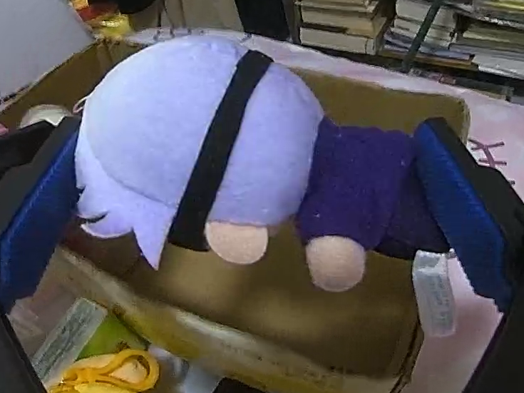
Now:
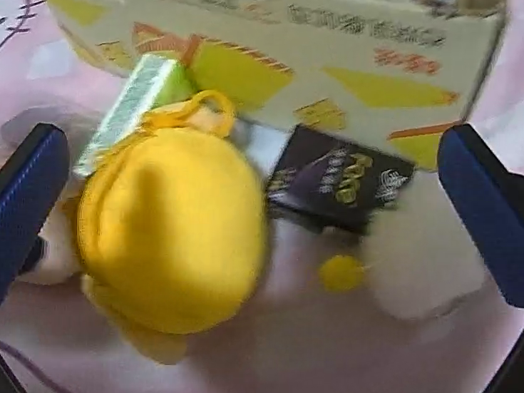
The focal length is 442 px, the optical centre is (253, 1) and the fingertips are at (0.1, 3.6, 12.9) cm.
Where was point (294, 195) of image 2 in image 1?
out of view
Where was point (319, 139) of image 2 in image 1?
out of view
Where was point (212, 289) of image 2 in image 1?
out of view
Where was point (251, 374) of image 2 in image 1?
out of view
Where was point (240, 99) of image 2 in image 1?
[169, 350]
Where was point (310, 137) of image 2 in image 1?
[234, 391]
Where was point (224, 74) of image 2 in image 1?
[151, 335]
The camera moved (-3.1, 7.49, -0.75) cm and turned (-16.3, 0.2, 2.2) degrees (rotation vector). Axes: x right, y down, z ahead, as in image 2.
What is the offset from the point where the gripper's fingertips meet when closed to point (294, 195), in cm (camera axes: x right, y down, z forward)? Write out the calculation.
Same point in image 1: out of view, so can't triangulate
Depth ≈ 18.2 cm
Right of the camera ≈ 1.8 cm
Down from the camera ≈ 8.6 cm
From the fingertips = (right, down, depth) − fingertips = (1.8, 8.6, 18.2) − (0.1, 3.6, 12.9) = (1.7, 5.0, 5.3) cm
Is that point where the fingertips would close? no
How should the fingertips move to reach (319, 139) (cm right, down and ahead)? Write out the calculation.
Same point in image 1: out of view, so can't triangulate
Depth ≈ 20.3 cm
Right of the camera ≈ 3.2 cm
Down from the camera ≈ 6.6 cm
From the fingertips = (right, down, depth) − fingertips = (3.2, 6.6, 20.3) − (0.1, 3.6, 12.9) = (3.1, 3.0, 7.4) cm
Is that point where the fingertips would close? no
